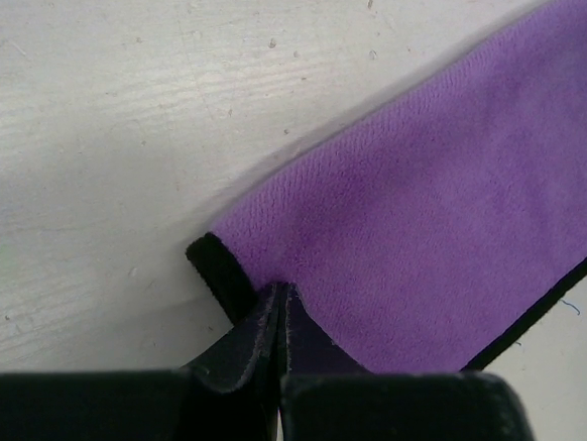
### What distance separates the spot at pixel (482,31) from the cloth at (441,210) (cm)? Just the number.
8.2

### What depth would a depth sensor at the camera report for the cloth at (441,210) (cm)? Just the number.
18.3

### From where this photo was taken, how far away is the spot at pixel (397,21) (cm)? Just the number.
15.7

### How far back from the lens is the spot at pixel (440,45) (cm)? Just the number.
16.6

